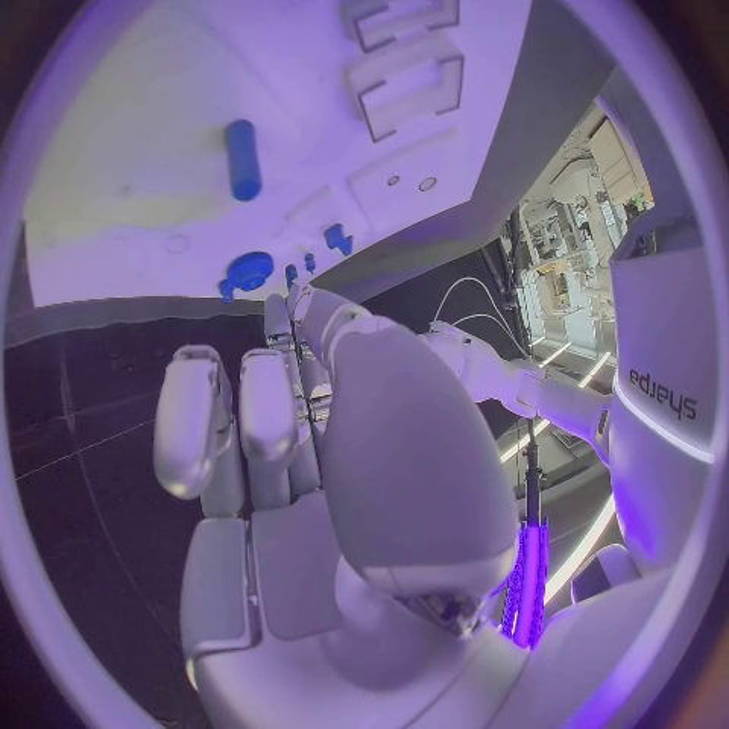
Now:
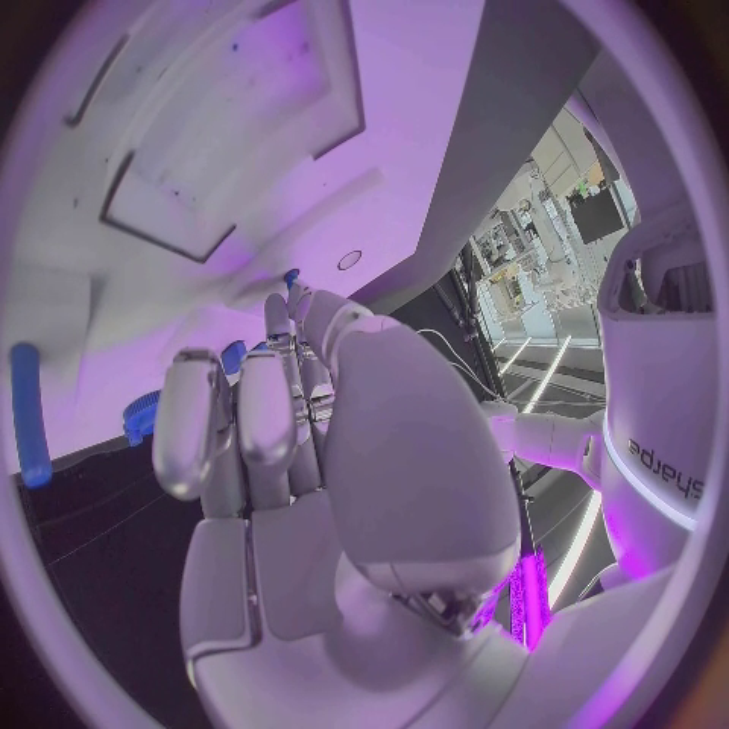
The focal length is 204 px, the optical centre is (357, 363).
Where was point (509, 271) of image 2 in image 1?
[558, 266]
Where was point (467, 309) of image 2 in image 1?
[509, 279]
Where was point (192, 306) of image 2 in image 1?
[330, 175]
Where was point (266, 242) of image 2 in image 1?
[389, 149]
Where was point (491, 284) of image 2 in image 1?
[538, 276]
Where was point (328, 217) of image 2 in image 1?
[423, 147]
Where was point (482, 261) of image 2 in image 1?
[532, 250]
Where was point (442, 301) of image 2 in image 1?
[487, 266]
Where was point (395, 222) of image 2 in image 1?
[459, 166]
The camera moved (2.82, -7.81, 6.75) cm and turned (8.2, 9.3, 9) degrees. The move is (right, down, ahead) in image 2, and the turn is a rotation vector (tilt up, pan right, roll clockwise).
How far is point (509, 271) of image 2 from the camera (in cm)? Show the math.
Same point in image 1: (558, 266)
Lens distortion: too large to triangulate
Depth ~ 250.4 cm
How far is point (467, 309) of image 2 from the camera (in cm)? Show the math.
Same point in image 1: (509, 279)
Lens distortion: too large to triangulate
Depth ~ 65.3 cm
